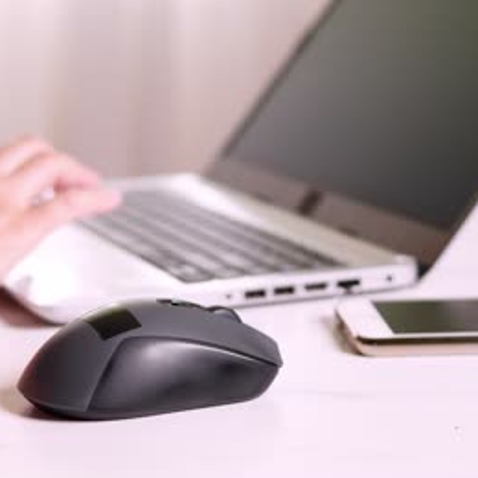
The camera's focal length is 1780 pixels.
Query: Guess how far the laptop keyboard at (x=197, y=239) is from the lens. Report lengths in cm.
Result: Depth: 95.0 cm.
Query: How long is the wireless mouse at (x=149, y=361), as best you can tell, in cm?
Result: I'd put the wireless mouse at (x=149, y=361) at 10.2 cm.
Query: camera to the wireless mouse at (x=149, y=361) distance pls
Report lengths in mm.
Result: It's roughly 692 mm from the lens.
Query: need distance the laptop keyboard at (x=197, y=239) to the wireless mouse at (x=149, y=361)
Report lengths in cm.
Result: Roughly 26.4 cm in a straight line.
